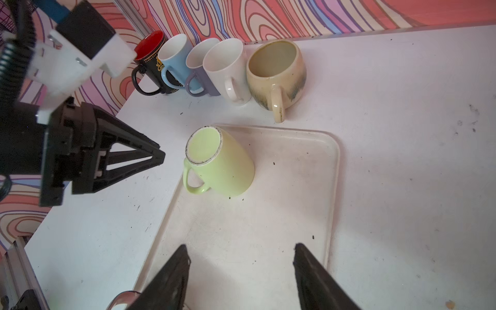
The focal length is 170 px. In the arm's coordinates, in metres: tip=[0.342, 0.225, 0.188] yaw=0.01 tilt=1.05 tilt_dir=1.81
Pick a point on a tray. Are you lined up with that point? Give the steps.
Tray: at (240, 234)
Spot straight below the gripper: (283, 260)
Gap right in the picture: about -0.061 m
Gap up in the picture: about 0.034 m
Picture right, in the arm's axes = (cos(yaw), sin(yaw)) = (cos(0.01), sin(0.01)) = (1.000, 0.010)
Picture up, in the arm's axes = (-sin(yaw), cos(yaw)) = (-0.010, 1.000)
Move = gap right * picture right + gap up * picture up = -0.061 * (1.000, 0.010) + 0.034 * (-0.010, 1.000) = (-0.061, 0.033) m
Target = tip + move = (0.342, 0.225) + (-0.061, 0.033) = (0.281, 0.258) m
Distance to move = sqrt((-0.061)^2 + 0.033^2) = 0.069 m
Lined up (within 0.02 m)? 0.069 >= 0.02, so no
